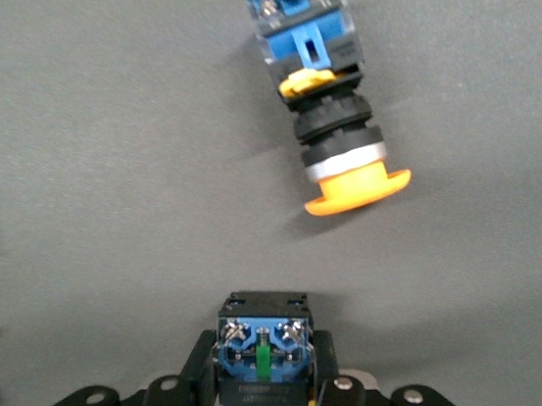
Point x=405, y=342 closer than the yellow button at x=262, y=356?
no
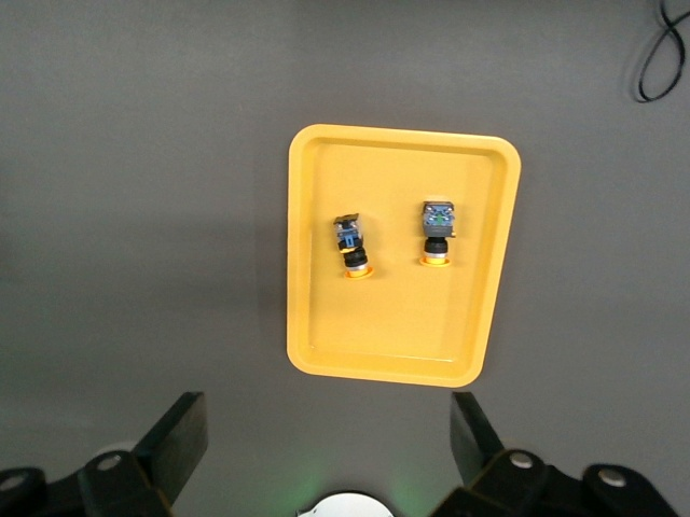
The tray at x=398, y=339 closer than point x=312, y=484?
yes
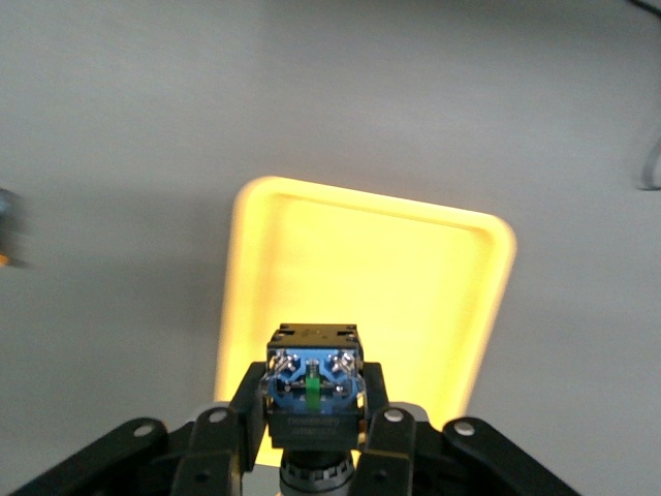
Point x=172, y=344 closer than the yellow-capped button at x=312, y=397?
no
